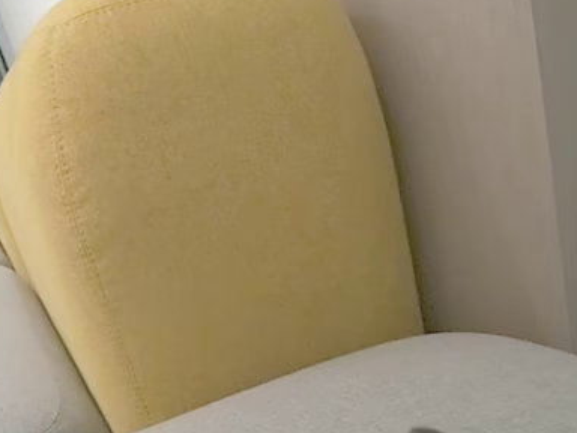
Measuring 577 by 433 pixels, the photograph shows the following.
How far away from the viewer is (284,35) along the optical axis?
2.083 ft

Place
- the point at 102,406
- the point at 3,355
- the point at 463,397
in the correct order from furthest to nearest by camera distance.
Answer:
the point at 3,355, the point at 102,406, the point at 463,397

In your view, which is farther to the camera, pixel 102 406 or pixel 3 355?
pixel 3 355

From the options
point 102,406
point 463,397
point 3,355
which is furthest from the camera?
point 3,355

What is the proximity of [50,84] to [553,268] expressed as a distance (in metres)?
0.41

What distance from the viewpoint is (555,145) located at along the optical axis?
553 mm

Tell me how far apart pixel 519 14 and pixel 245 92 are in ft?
0.67

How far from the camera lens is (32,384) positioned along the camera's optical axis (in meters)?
0.75

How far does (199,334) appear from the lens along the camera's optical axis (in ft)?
2.03

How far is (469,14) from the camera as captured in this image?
0.59 meters

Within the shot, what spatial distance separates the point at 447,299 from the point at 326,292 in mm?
123

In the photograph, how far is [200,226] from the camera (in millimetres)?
611

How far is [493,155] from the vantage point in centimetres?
60.3

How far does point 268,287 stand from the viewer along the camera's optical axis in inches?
25.02

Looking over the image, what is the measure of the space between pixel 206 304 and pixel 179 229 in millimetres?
66

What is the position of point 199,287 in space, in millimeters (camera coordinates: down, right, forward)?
(58, -74, 615)

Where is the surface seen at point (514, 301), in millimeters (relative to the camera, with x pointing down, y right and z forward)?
(70, 185, 620)

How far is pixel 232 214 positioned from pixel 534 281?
24.5 centimetres

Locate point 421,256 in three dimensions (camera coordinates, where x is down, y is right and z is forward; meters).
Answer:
(0.039, 0.126, 0.727)

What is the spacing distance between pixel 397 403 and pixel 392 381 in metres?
0.04

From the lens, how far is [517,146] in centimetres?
57.9
